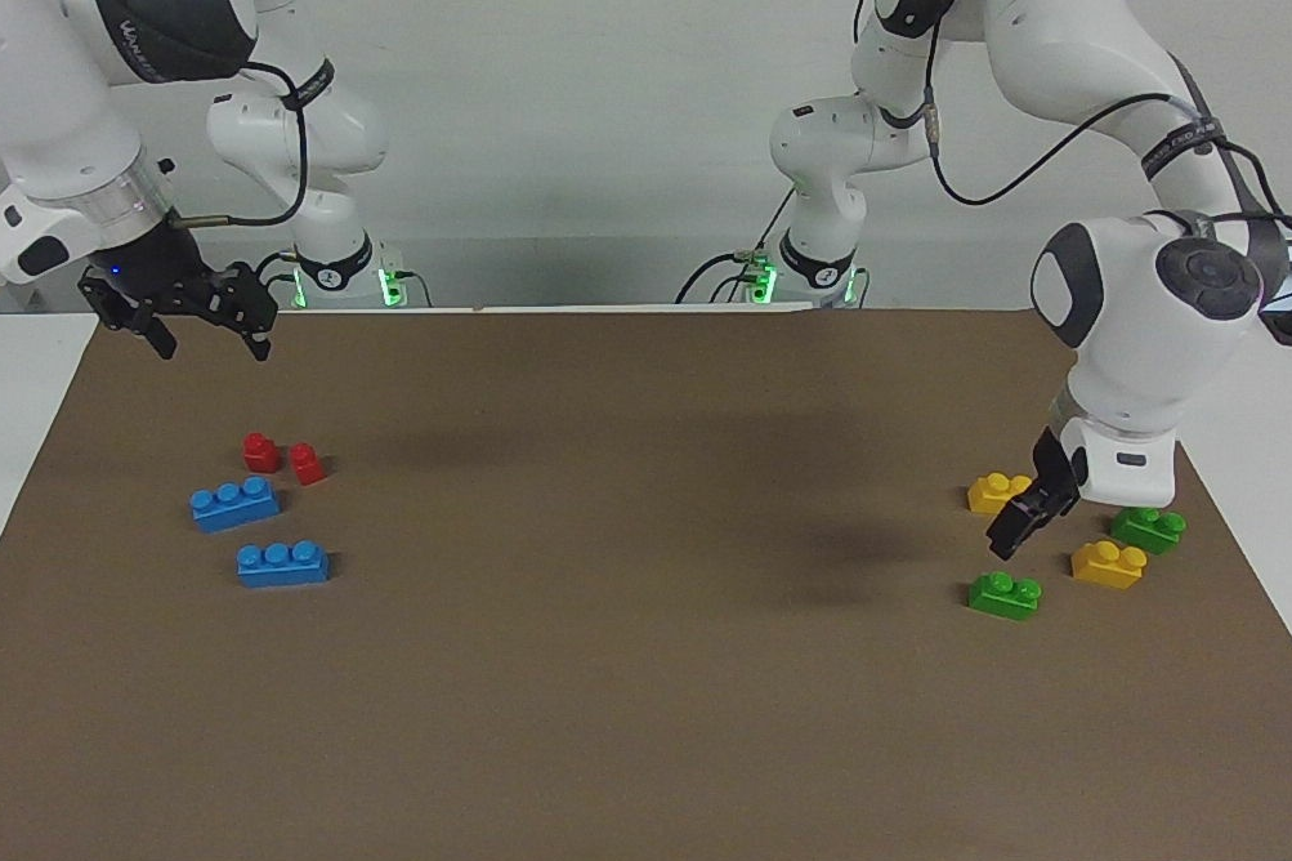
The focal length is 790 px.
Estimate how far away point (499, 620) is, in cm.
94.2
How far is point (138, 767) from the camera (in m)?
0.838
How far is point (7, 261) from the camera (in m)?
0.532
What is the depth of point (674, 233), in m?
1.918
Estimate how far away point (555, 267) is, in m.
1.975
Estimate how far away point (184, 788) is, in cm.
82.5
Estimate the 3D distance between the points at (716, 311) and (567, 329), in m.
0.240
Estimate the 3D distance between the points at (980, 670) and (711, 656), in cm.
31.0
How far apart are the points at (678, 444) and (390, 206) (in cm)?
108.3
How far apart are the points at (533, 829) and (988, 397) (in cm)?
86.5
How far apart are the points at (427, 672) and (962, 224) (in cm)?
172.3
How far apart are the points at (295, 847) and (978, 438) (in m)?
0.991
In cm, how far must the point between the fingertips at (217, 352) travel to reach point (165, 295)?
8.8
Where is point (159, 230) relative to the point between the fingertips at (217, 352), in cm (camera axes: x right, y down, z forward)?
2.3, -7.1, -14.2
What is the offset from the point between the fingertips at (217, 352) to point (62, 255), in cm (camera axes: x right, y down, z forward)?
-2.4, -4.2, -18.1
